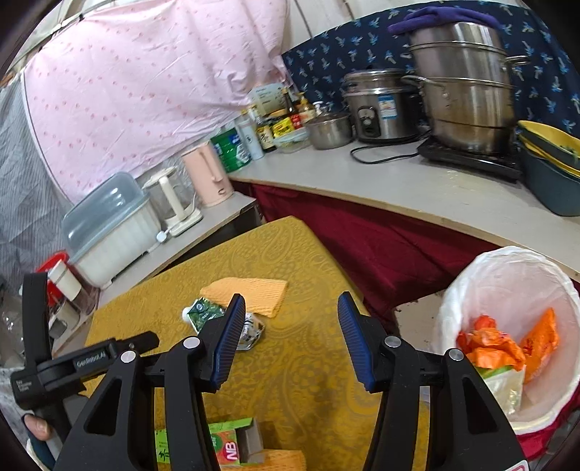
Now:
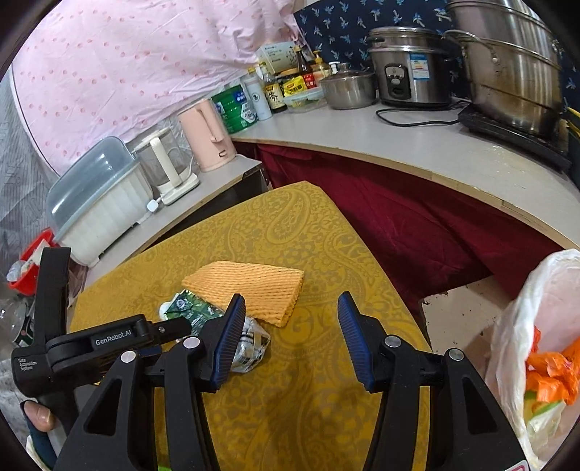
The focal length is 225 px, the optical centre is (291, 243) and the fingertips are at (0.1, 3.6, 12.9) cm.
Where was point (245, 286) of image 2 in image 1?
[246, 293]
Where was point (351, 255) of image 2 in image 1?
[321, 269]
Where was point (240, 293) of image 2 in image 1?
[240, 294]
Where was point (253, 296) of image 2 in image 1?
[252, 299]
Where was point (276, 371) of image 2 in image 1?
[268, 346]
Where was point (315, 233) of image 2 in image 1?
[297, 255]
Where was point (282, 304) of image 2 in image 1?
[272, 303]
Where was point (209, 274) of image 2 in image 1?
[219, 286]
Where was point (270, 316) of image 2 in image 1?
[264, 310]
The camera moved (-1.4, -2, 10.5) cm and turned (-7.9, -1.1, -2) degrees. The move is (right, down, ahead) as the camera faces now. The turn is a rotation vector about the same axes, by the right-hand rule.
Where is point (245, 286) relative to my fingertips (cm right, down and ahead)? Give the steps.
In image 1: (246, 293)
Lens distortion: small
Without the rotation = (246, 293) rotated by (7.9, 1.1, 2) degrees = (250, 260)
Disparity in y = 260 - 286 = -26 px
Pixels from centre = 260 - 243 = 17 px
Depth = (focal length × move down - pixels from centre × move ahead) / disparity = (225 × (-2) - 17 × 10.5) / (-26) = (-450 - 178.5) / (-26) = -628.5 / (-26) = 24.2 cm
Right of the camera ≈ -5.1 cm
Down from the camera ≈ 4.8 cm
Offset = (right, down, depth) - fingertips = (-5.1, 4.8, 24.2) - (0.1, 3.6, 12.9) = (-5.2, 1.2, 11.3) cm
Between the fingers? no
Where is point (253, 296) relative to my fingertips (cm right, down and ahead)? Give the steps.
In image 1: (252, 299)
Lens distortion: small
Without the rotation = (252, 299) rotated by (7.9, 1.1, 2) degrees = (256, 266)
Disparity in y = 266 - 296 = -30 px
Pixels from centre = 266 - 243 = 23 px
Depth = (focal length × move down - pixels from centre × move ahead) / disparity = (225 × (-2) - 23 × 10.5) / (-30) = (-450 - 241.5) / (-30) = -691.5 / (-30) = 23.1 cm
Right of the camera ≈ -4.0 cm
Down from the camera ≈ 5.6 cm
Offset = (right, down, depth) - fingertips = (-4.0, 5.6, 23.1) - (0.1, 3.6, 12.9) = (-4.1, 2.0, 10.2) cm
Between the fingers? no
